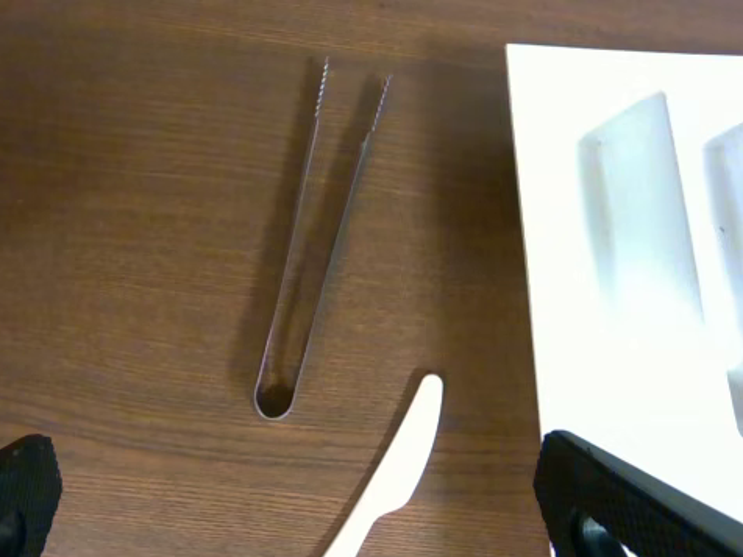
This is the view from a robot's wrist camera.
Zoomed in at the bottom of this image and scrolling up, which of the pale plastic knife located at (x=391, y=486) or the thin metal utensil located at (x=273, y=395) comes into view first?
The pale plastic knife
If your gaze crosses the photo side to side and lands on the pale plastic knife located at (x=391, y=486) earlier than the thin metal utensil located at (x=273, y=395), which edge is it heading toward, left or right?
Left
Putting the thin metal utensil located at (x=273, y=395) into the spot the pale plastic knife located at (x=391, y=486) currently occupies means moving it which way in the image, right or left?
Right
